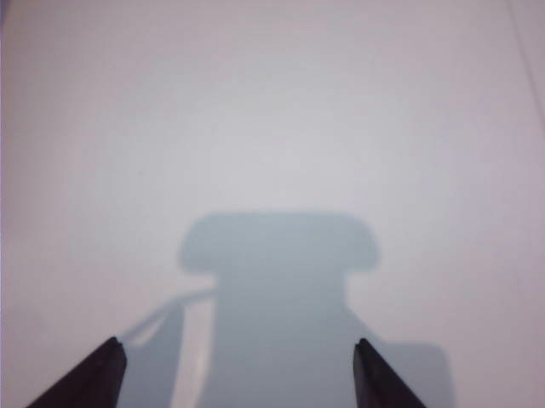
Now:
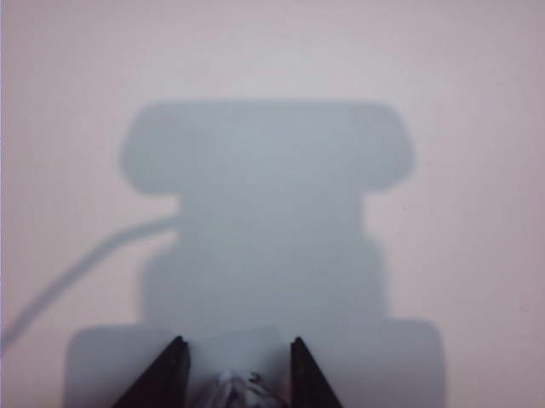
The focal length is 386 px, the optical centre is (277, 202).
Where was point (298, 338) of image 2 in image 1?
on the gripper
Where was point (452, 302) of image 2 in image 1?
out of view
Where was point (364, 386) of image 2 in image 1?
out of view
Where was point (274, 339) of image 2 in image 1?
out of view
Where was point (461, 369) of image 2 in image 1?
out of view
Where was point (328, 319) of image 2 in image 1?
out of view
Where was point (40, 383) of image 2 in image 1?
out of view
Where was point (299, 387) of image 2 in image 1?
on the gripper
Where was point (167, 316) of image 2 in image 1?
out of view
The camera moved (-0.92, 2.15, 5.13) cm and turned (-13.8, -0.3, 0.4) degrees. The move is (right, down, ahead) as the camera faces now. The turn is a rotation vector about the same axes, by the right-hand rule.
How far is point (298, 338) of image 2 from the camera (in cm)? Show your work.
Same point in image 1: it moves with the camera, so can't triangulate
Depth: about 10.5 cm
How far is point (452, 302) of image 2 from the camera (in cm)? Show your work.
Same point in image 1: out of view, so can't triangulate
Depth: about 11.6 cm
